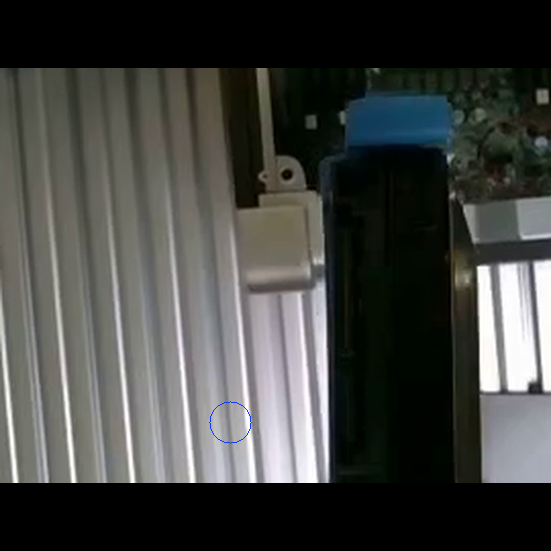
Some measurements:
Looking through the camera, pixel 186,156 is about 51.6 cm away.
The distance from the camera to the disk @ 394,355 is 12.0 cm.
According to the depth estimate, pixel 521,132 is 46.6 cm from the camera.
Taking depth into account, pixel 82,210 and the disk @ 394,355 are 43.6 cm apart.
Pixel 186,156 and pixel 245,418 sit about 17.1 cm from each other.
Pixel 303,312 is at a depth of 50.7 cm.
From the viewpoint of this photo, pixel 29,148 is 53.2 cm away.
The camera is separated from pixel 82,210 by 52.9 cm.
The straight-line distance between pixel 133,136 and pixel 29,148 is 7.0 cm.
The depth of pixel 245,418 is 51.6 cm.
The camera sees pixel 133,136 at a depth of 52.3 cm.
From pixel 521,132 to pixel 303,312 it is 17.2 cm.
